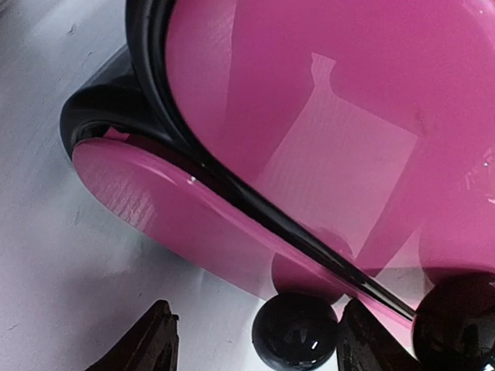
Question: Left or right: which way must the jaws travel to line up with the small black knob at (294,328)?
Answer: right

